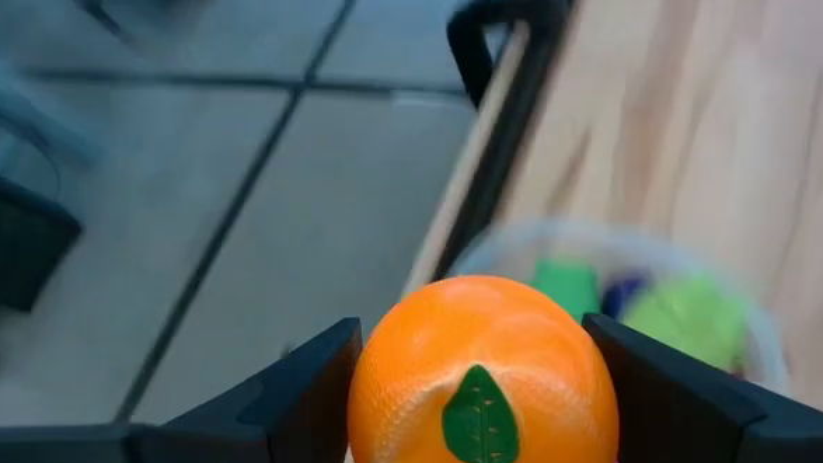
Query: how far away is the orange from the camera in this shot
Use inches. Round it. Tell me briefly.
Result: The scene depth at the orange is 3 inches.
